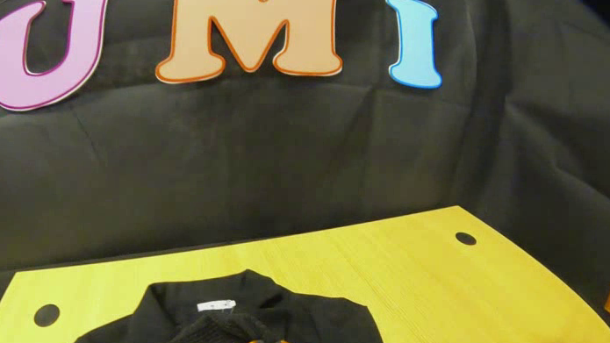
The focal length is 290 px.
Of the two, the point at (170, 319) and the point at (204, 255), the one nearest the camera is the point at (170, 319).
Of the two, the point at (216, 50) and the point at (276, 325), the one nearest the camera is the point at (276, 325).
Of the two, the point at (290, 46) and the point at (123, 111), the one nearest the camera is the point at (123, 111).
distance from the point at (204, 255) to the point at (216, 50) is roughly 40.2cm
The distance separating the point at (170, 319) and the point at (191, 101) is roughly 38.1cm.
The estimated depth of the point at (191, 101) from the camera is 42.6cm.
